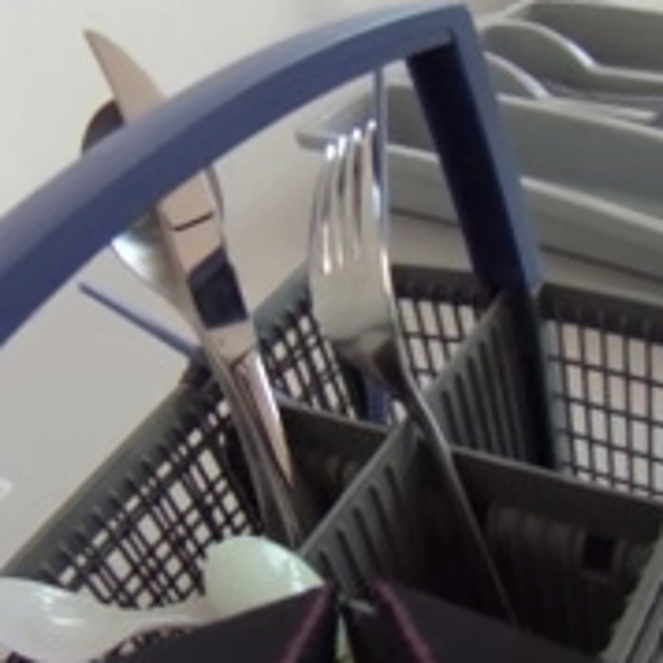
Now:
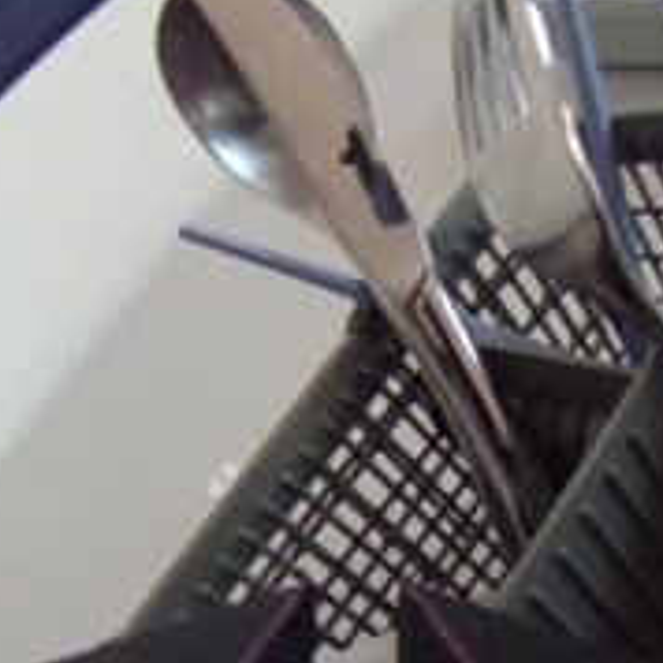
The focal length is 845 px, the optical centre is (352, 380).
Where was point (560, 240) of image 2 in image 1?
[354, 339]
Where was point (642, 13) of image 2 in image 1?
[429, 175]
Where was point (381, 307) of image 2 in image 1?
[211, 366]
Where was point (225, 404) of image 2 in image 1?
[3, 429]
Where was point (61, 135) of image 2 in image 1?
out of view
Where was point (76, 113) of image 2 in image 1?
out of view
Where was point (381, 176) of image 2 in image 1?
[231, 277]
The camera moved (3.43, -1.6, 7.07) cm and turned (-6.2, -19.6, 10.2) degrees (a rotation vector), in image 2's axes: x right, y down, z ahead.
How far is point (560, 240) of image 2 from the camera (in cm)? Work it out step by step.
Same point in image 1: (354, 339)
Lens distortion: too large to triangulate
Depth ≈ 12.0 cm
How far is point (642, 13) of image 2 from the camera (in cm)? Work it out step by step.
Same point in image 1: (429, 175)
Lens distortion: too large to triangulate
Depth ≈ 35.7 cm
